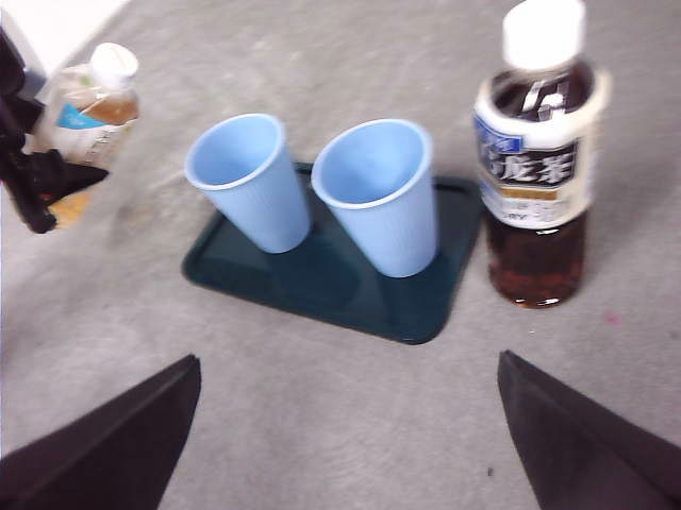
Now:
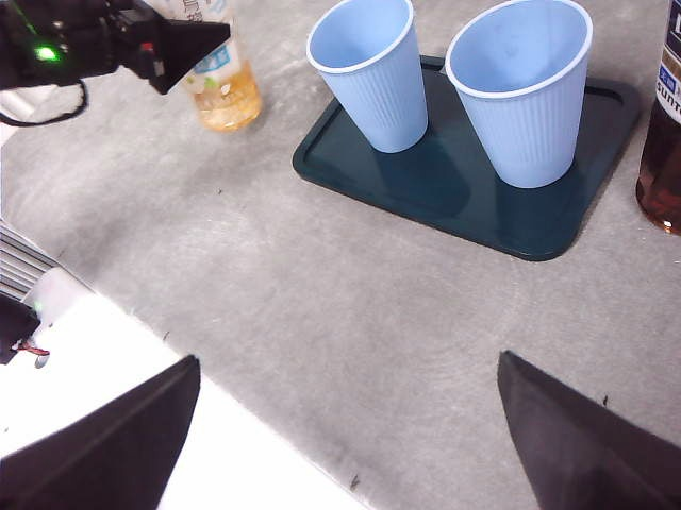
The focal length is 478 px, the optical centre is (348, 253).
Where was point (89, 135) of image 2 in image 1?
out of view
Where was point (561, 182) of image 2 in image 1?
[430, 268]
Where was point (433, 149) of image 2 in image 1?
[319, 247]
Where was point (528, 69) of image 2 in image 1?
[386, 177]
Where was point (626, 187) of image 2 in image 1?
[481, 269]
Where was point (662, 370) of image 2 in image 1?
hidden
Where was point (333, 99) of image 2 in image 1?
[216, 210]
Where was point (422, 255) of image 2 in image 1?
[315, 350]
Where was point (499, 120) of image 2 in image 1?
[364, 224]
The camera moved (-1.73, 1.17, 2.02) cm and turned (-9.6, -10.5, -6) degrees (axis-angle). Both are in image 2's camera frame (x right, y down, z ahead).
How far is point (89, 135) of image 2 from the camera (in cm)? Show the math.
Match in image 1: out of view, so can't triangulate
Estimated depth ~ 64.5 cm
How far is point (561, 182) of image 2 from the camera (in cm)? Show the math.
Match in image 1: (430, 268)
Lens distortion: small
With the camera's turn undone = (430, 268) rotated by (9.6, 10.5, 6) degrees = (527, 200)
Disparity in x = 527 - 561 = -34 px
Pixels from centre = 527 - 348 = 179 px
Depth = (focal length * move right - pixels from centre * move ahead) / disparity = (478 * (-1.73) - 179 * 2.02) / (-34) = (-826.94 - 361.58) / (-34) = -1188.52 / (-34) = 35.0 cm
